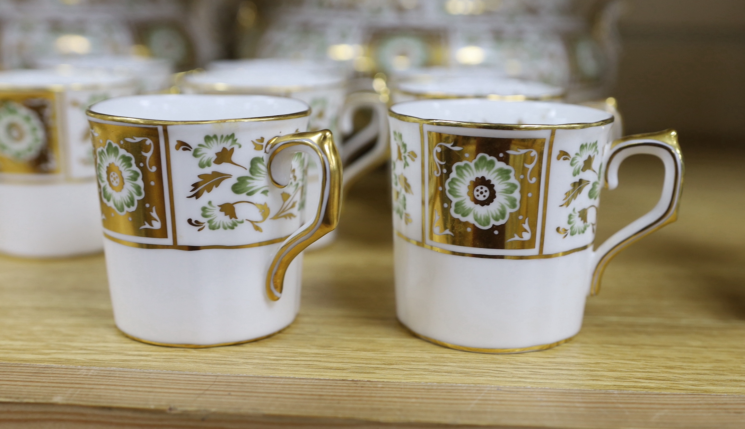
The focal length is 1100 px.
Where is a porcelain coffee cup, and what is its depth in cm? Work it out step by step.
Pixel: (508, 217)
Edges: (396, 311), (673, 132)
Span in the image = √((673 − 396)² + (311 − 132)²) = 330 px
Actual span ≈ 9.1 cm
Depth = focal length × actual span / span in the image = 1100 × 9.1 / 330 = 30.3 cm
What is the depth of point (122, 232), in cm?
30.6
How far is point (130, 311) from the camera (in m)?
0.314
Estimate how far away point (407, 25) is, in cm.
44.3
